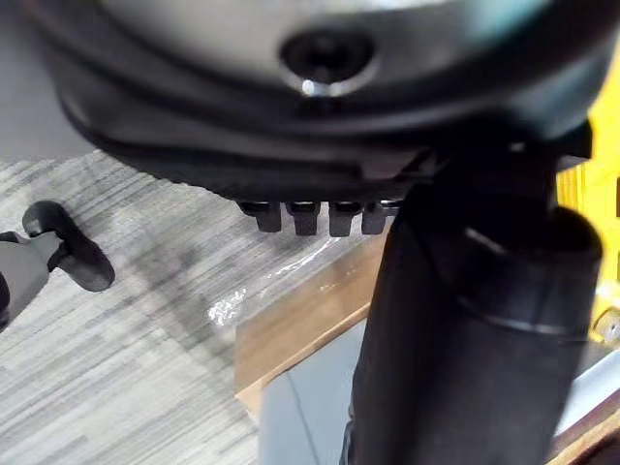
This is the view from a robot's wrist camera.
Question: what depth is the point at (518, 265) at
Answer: Roughly 3.7 cm.

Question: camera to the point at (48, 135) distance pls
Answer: Roughly 6.3 cm.

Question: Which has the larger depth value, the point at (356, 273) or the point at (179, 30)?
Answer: The point at (356, 273).

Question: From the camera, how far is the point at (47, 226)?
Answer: Roughly 48.7 cm.

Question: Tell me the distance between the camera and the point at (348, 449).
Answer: Roughly 8.1 cm.

